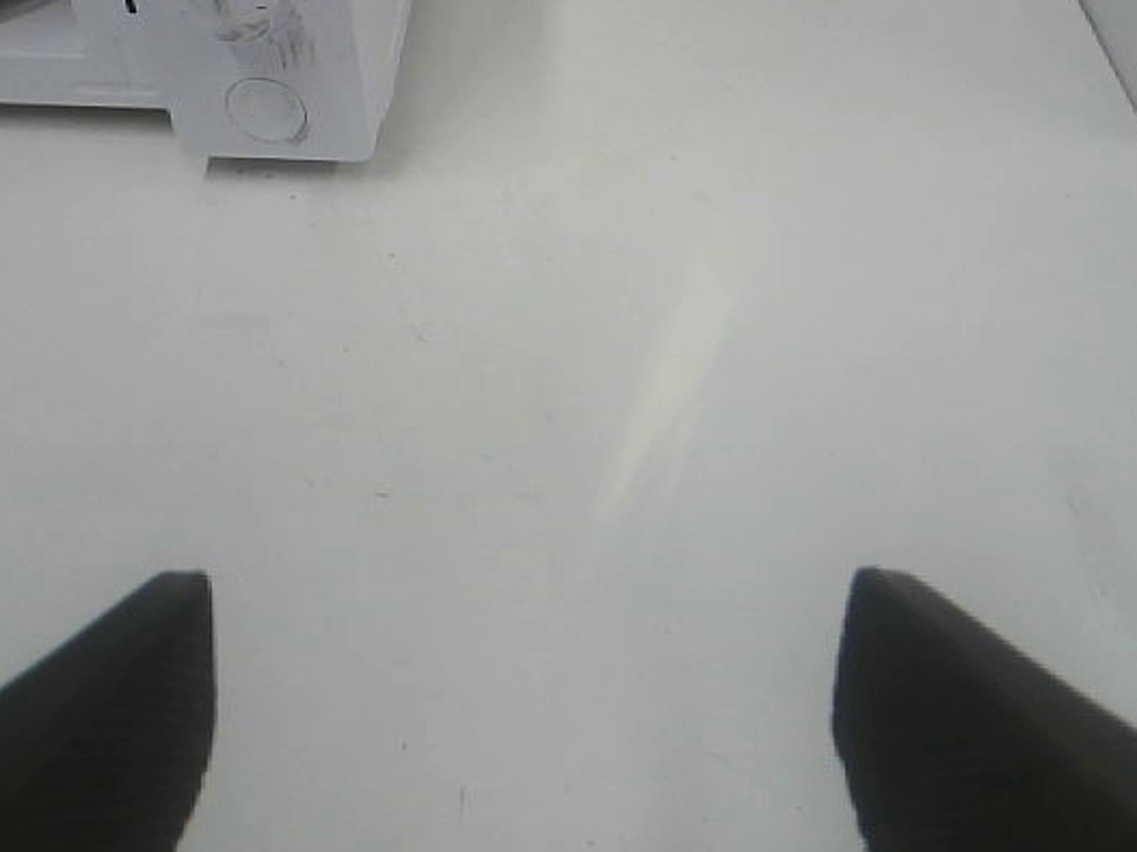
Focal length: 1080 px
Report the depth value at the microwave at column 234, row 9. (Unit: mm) about 438 mm
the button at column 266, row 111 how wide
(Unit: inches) about 1.4 in
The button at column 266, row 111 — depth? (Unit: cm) about 49.5 cm
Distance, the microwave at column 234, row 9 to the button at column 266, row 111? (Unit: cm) about 6.3 cm
